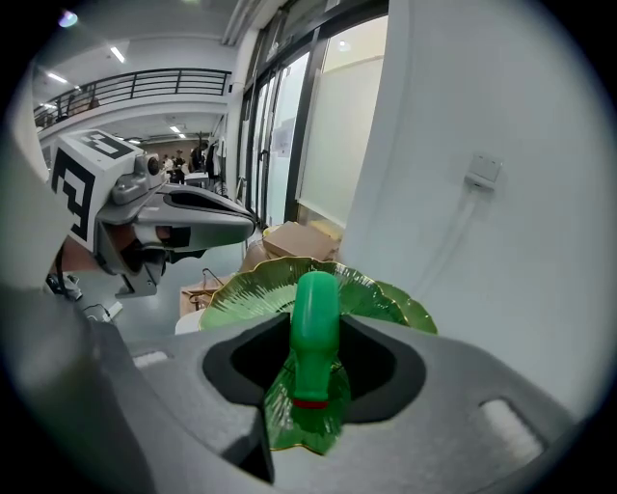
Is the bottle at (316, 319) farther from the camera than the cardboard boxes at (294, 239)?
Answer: No.
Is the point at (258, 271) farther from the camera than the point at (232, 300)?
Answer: Yes.
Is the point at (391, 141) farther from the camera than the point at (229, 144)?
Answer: No.
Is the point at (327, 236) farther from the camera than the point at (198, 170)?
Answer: No.
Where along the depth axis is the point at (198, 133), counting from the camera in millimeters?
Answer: The depth of the point at (198, 133) is 2955 mm.
